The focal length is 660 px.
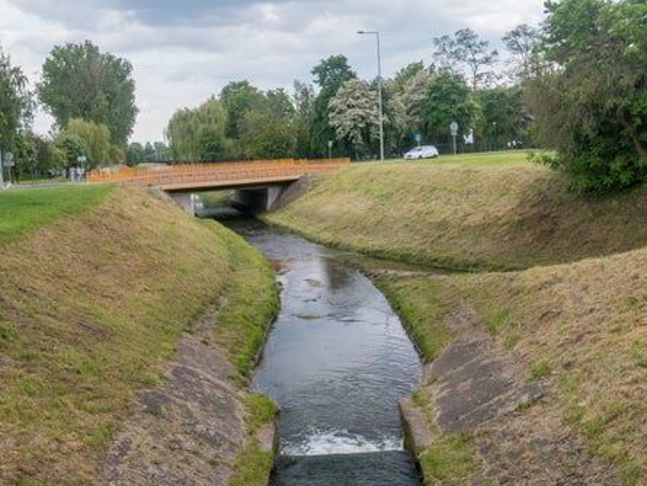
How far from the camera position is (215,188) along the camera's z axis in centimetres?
6012

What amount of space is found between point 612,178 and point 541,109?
4732 mm

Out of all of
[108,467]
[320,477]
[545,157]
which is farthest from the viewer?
[545,157]

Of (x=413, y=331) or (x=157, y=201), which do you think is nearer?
(x=413, y=331)

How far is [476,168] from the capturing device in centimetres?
4708

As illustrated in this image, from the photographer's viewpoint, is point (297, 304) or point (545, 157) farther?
point (545, 157)

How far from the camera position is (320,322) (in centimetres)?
2609

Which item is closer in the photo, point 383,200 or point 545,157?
point 545,157

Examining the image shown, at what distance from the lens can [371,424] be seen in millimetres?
16633

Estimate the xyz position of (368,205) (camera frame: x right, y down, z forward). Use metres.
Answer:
(3.42, -2.91, 51.67)

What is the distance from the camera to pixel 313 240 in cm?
4994

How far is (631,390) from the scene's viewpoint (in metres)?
12.5

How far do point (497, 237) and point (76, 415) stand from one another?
27.3 metres

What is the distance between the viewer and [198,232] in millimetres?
39903

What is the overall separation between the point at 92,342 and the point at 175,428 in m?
3.77

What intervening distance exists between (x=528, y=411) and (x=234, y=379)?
7975 mm

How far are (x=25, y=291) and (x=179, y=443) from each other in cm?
701

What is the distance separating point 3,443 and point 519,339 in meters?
13.1

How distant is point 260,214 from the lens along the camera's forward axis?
227 ft

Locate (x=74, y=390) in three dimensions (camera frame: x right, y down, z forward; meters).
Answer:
(-5.21, 3.09, 13.41)

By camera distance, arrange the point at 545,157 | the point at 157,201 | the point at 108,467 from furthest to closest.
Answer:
the point at 157,201, the point at 545,157, the point at 108,467

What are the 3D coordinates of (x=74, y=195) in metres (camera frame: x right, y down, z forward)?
(-13.18, -2.50, 33.73)

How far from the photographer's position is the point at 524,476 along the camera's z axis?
12.2 m
